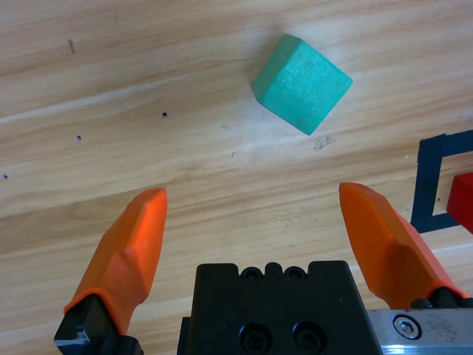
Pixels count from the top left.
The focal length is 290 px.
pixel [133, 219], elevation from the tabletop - 11.6 centimeters
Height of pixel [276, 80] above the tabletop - 4.1 centimeters
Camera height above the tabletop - 20.6 centimeters
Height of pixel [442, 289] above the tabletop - 15.5 centimeters
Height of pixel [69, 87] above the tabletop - 0.0 centimeters
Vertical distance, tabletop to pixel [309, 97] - 4.1 centimeters
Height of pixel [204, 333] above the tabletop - 16.8 centimeters
